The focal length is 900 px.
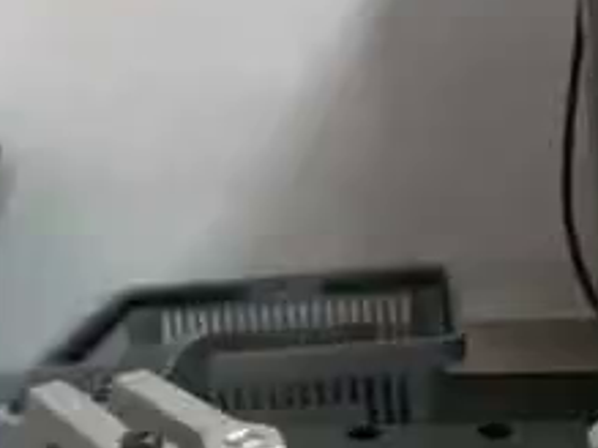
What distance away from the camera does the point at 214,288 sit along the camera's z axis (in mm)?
1144

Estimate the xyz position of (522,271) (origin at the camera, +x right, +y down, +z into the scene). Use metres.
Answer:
(0.336, 0.071, 1.338)

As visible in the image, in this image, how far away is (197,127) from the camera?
144.9cm

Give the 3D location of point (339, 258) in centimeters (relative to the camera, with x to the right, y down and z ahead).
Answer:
(6.7, 5.2, 142.6)

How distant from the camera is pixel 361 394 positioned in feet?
2.874

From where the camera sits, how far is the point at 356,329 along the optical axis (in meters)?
1.114

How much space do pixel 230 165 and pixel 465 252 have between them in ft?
1.294

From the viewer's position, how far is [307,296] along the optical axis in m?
1.126

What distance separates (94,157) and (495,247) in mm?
673

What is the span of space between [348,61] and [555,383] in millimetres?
556

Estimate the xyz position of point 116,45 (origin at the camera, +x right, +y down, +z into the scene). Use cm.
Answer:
(-29.2, -28.9, 146.1)

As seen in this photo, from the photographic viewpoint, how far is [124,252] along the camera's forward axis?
5.079ft

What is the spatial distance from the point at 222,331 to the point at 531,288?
0.481 m

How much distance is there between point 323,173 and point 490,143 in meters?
0.263

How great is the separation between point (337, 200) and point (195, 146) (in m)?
0.248

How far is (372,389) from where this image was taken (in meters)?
0.873

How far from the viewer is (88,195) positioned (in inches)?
60.76

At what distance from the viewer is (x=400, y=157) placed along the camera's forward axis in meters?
1.354
